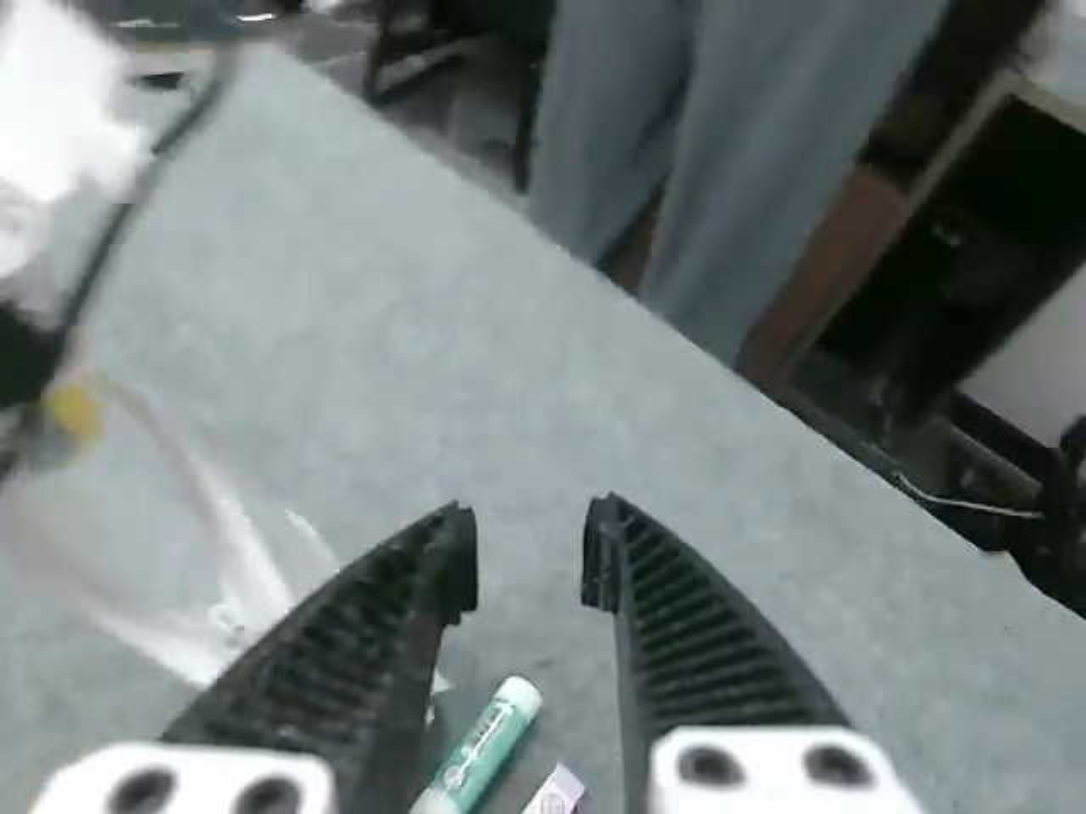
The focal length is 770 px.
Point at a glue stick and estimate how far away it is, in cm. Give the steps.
Position in the image: (482, 747)
Endpoints: (461, 741), (497, 767)
Size in pixels = sqrt((497 - 461)^2 + (767 - 741)^2) = 44 px
Real size: about 1.9 cm
Distance from the camera = focal length * real size / size in pixels = 770 * 1.9 / 44 = 33.2 cm
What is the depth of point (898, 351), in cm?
153.1
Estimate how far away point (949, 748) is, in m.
0.396
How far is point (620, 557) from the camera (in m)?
0.112
